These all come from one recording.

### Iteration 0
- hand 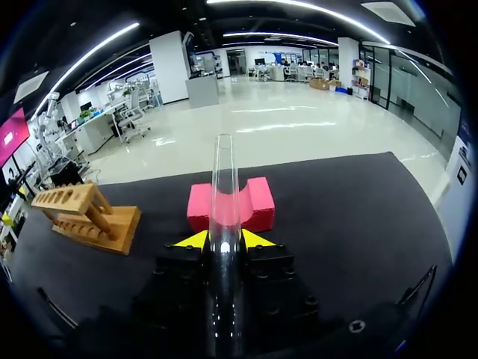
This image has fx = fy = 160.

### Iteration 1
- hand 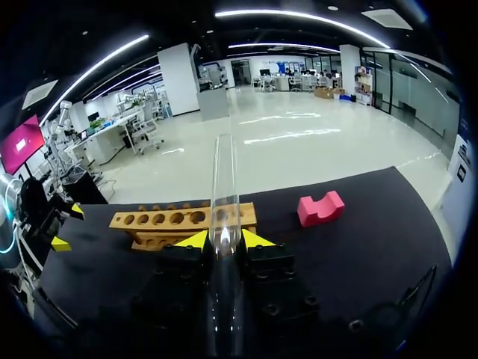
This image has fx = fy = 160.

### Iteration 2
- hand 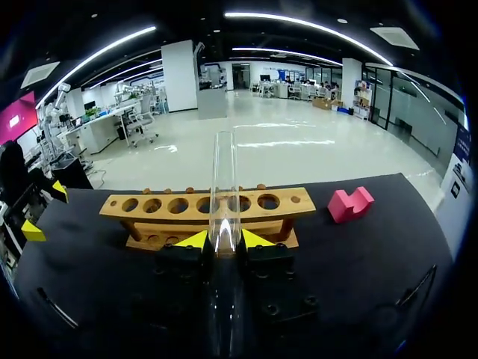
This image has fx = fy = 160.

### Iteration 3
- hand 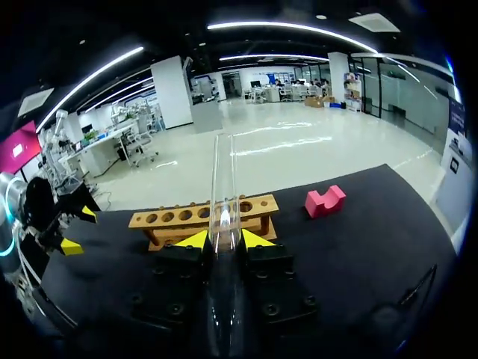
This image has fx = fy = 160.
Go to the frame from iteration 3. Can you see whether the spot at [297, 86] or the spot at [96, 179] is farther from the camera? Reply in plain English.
Of the spot at [297, 86] and the spot at [96, 179], the more distant from the viewpoint is the spot at [297, 86].
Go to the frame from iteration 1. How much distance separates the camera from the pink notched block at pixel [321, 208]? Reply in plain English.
Relative to the camera, the pink notched block at pixel [321, 208] sits at a depth of 0.25 metres.
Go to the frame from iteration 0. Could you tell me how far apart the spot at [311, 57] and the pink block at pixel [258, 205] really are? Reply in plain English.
The real-world distance between the spot at [311, 57] and the pink block at pixel [258, 205] is approximately 7.35 metres.
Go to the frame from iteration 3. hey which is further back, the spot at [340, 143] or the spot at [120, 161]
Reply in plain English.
Of the pair the spot at [340, 143] and the spot at [120, 161], the one farther out is the spot at [120, 161].
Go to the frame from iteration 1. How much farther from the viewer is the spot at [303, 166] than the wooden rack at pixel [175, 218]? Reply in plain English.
With the wooden rack at pixel [175, 218] set to zero depth, the spot at [303, 166] sits at 1.51 metres.
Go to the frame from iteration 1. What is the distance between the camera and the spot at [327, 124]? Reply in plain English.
From the lens, the spot at [327, 124] is about 2.62 metres away.
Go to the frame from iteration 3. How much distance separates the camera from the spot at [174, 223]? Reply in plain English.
The camera is separated from the spot at [174, 223] by 0.21 metres.
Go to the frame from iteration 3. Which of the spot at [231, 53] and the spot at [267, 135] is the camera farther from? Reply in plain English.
As for the spot at [231, 53] and the spot at [267, 135], the farther away is the spot at [231, 53].
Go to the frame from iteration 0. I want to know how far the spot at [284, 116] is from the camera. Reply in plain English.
The image puts the spot at [284, 116] at a depth of 2.54 metres.
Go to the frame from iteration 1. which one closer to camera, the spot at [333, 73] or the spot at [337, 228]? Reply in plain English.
Checking the spot at [333, 73] against the spot at [337, 228], the one with less depth is the spot at [337, 228].
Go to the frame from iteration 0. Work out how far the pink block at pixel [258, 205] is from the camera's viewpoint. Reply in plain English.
From the look of it, the pink block at pixel [258, 205] is 0.14 metres from the camera.
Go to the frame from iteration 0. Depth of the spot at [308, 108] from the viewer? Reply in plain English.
The z-distance from the camera to the spot at [308, 108] is 2.81 metres.
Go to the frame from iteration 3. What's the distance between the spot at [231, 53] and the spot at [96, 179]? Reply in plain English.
The Euclidean distance from the spot at [231, 53] to the spot at [96, 179] measures 5.84 metres.
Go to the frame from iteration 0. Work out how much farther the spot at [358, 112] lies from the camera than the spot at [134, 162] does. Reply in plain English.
The distance from the camera to the spot at [358, 112] exceeds that to the spot at [134, 162] by 0.70 metres.
